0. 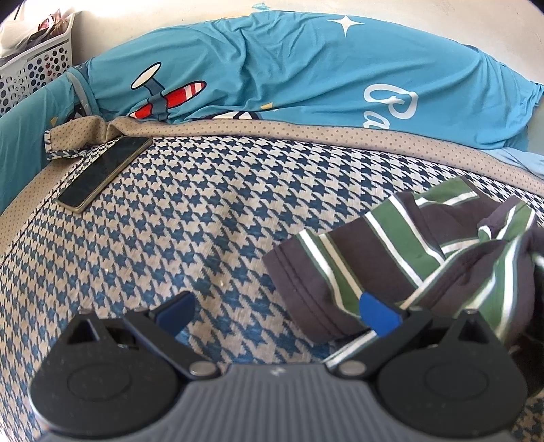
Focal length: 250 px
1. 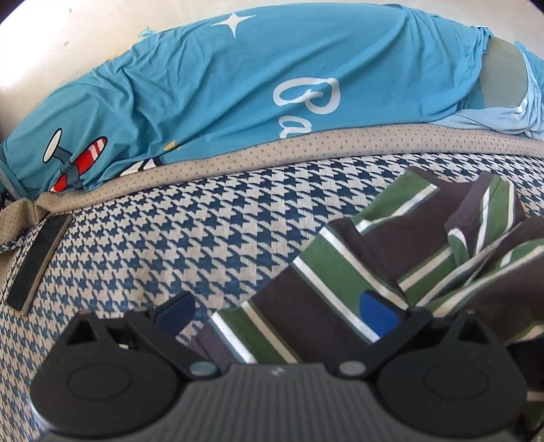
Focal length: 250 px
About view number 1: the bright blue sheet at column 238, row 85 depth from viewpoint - 0.25 m
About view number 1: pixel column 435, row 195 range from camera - 0.19 m
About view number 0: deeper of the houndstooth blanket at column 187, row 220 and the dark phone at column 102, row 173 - The dark phone
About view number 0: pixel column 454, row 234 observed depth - 0.20 m
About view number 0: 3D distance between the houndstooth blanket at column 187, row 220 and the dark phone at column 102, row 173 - 0.18 m
